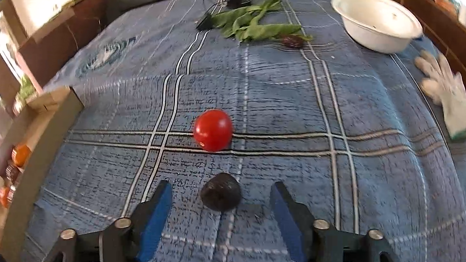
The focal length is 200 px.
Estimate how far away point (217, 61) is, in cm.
22.2
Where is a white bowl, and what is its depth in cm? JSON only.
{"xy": [369, 15], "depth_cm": 21.8}
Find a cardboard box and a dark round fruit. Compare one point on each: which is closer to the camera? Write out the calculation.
Cardboard box: at (53, 123), depth ≈ 18.8 cm
Dark round fruit: at (220, 194), depth ≈ 11.4 cm
Depths: 11.4 < 18.8
Closer to the camera: dark round fruit
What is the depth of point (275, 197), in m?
0.105
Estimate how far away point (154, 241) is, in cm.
7.7
